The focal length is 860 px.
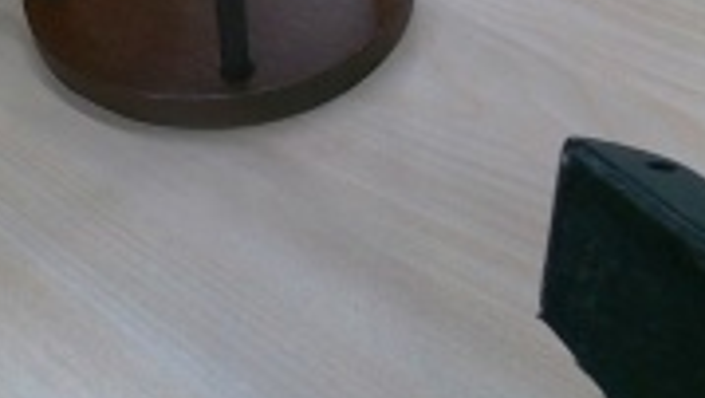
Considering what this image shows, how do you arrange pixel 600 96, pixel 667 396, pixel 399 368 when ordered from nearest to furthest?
1. pixel 667 396
2. pixel 399 368
3. pixel 600 96

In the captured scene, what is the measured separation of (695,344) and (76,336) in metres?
0.121

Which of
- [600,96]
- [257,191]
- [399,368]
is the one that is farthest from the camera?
[600,96]

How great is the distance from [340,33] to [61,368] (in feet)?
0.337

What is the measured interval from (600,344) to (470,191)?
98 millimetres

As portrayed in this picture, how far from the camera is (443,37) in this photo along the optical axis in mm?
226

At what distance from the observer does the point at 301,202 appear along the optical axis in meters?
0.192

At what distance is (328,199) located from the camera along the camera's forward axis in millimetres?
192

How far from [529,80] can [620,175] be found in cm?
12.6

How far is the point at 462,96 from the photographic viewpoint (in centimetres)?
21.3

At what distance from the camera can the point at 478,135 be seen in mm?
205

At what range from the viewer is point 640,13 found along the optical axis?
0.232m

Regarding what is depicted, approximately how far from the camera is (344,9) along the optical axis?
0.215 meters

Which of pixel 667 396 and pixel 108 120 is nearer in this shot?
pixel 667 396

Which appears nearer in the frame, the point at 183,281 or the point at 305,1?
the point at 183,281

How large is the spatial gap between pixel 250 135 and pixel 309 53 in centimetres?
2.4

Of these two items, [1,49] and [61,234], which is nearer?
[61,234]

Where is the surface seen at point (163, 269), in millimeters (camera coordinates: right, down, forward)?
(-40, 15, 180)

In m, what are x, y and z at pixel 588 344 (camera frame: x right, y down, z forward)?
(0.025, 0.015, 0.101)

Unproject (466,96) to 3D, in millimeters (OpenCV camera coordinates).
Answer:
(26, -25, 213)

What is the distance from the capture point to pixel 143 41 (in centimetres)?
20.8

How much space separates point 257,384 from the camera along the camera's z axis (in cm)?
16.5
